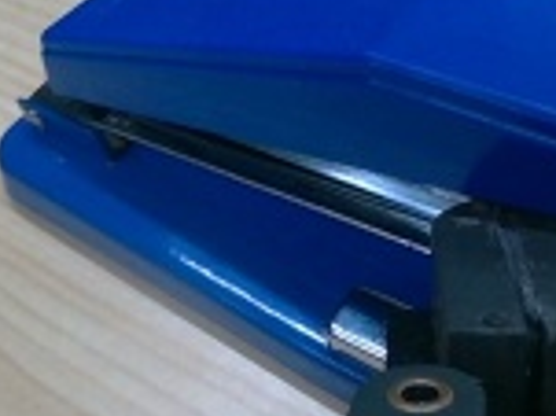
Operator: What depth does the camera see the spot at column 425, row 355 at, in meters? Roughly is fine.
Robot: About 0.08 m.
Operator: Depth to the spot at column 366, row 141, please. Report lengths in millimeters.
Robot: Close to 92 mm.
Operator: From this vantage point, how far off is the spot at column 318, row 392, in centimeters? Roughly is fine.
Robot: Roughly 13 cm from the viewpoint.
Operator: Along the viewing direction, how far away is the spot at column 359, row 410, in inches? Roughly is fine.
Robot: It's about 3 in away.
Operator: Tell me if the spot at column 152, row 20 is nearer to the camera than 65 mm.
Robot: No.
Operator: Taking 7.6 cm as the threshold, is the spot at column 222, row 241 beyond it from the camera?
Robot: Yes.
